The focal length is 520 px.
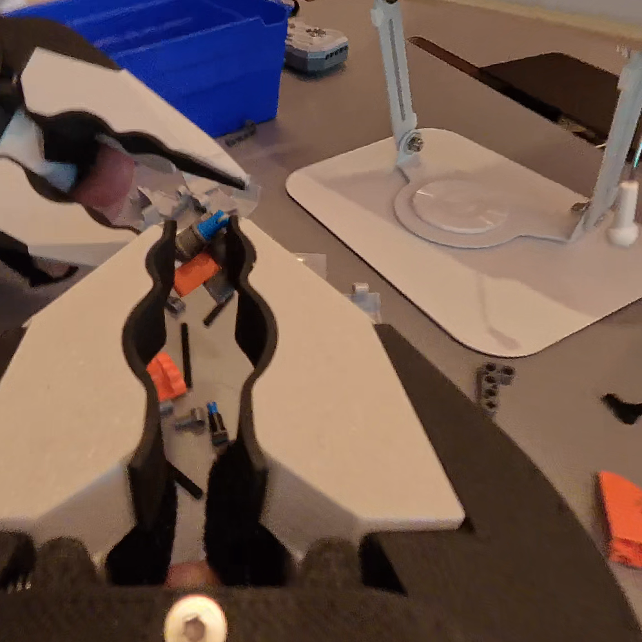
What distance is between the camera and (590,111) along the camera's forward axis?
51.7cm

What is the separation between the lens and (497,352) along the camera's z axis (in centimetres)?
31.3

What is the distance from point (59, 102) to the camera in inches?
6.86

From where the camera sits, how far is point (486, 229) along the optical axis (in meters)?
0.377

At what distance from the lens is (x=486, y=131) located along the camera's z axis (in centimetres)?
49.0

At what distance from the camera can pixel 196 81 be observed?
41.6 cm

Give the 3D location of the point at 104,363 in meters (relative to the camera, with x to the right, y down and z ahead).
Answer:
(-0.036, 0.007, 0.080)

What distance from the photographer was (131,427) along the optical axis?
72 mm

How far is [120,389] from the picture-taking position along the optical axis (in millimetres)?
76

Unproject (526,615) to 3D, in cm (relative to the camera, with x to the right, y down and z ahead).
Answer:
(2.0, 3.0, 6.4)

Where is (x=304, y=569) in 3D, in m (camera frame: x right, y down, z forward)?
(-0.003, 0.027, 0.062)

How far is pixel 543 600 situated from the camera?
66mm
